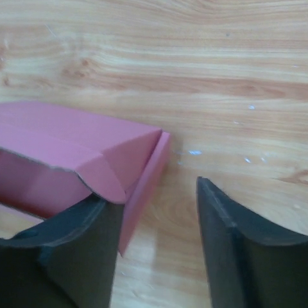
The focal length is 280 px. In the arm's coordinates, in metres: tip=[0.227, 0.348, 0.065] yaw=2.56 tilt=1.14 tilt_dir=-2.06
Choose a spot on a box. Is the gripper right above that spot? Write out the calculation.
Box: pixel (42, 134)
Where the gripper would land: (170, 195)
Error right in the image ≈ -0.048 m
Error up in the image ≈ 0.022 m
Image right, in the arm's axes = (cos(yaw), sin(yaw)) = (cos(2.56), sin(2.56)) = (-0.836, 0.549)
Image up, in the arm's axes = (-sin(yaw), cos(yaw)) = (-0.549, -0.836)
Move = error right × image right + error up × image up = -0.048 × (-0.836, 0.549) + 0.022 × (-0.549, -0.836) = (0.028, -0.045) m
Target = tip + move = (0.227, 0.348) + (0.028, -0.045) = (0.255, 0.303) m
Distance to move = √(0.028² + (-0.045)²) = 0.053 m
Lined up (within 0.02 m)? 0.053 ≥ 0.02, so no
